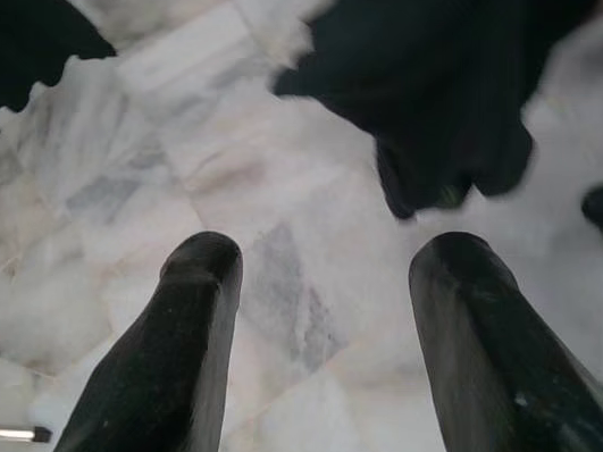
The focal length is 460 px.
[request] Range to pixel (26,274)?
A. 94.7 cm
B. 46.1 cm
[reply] A
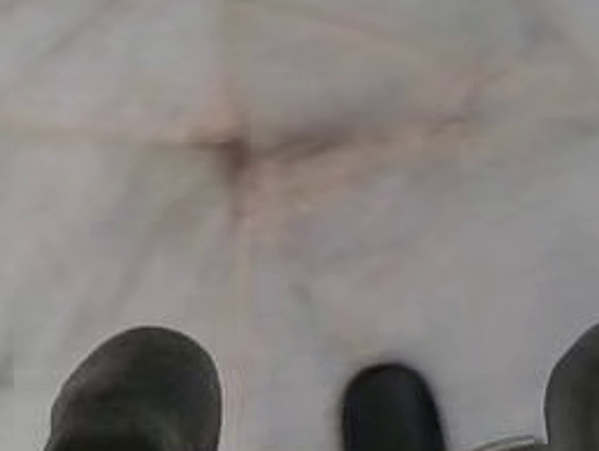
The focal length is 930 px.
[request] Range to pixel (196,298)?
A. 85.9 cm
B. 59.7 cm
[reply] B
